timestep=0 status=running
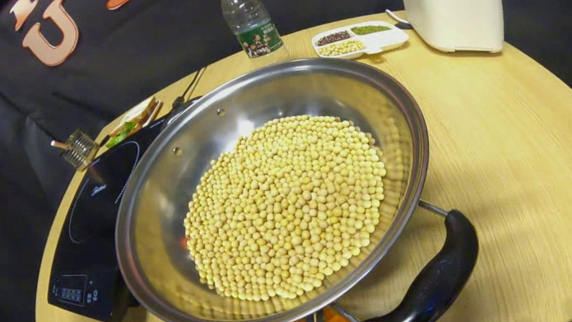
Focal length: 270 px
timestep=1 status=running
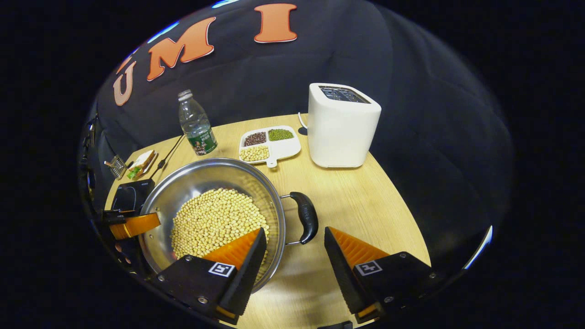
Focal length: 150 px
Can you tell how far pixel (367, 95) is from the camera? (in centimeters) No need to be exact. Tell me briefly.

The camera is 51 cm from pixel (367, 95).

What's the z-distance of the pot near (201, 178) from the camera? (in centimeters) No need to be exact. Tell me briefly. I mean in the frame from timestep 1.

Its depth is about 24 cm.

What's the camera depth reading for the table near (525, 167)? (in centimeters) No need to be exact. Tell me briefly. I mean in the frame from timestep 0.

Close to 15 cm.

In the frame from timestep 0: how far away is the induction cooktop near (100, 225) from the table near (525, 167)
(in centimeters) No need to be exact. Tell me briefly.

Straight line: 44 cm.

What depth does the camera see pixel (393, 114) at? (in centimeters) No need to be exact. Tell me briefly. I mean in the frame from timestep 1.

Its depth is about 51 cm.

